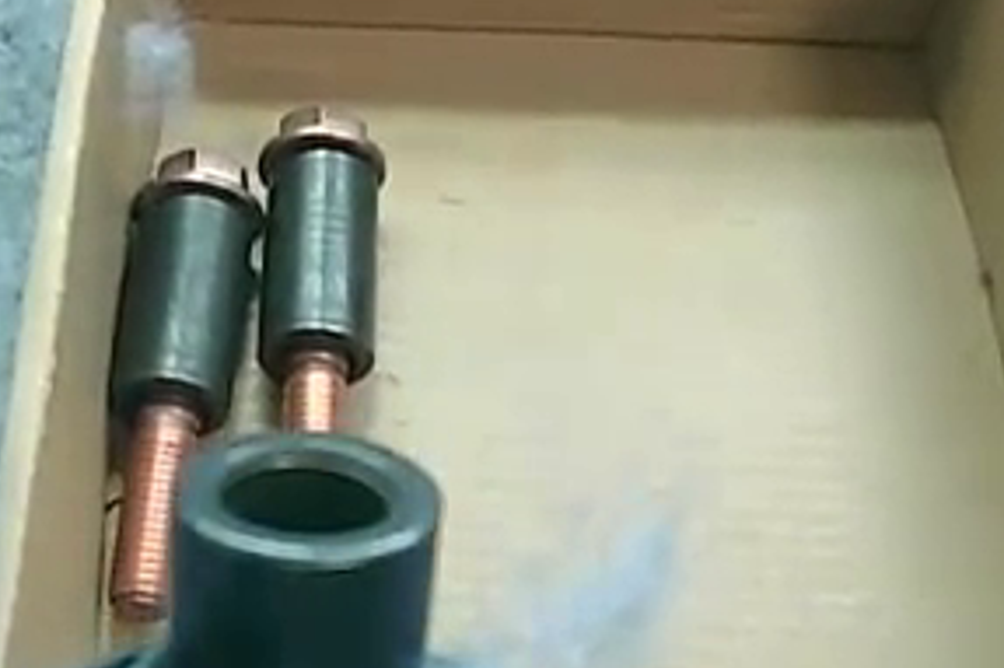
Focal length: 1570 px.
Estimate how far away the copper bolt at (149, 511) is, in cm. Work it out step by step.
Real span ≈ 3.2 cm
Edges: (130, 621), (169, 404)
Span in the image = √((169 - 130)² + (621 - 404)²) = 220 px
Depth = focal length × real span / span in the image = 1570 × 3.2 / 220 = 22.8 cm
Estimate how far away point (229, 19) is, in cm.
28.6
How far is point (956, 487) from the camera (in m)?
0.244
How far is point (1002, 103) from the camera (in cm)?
25.8
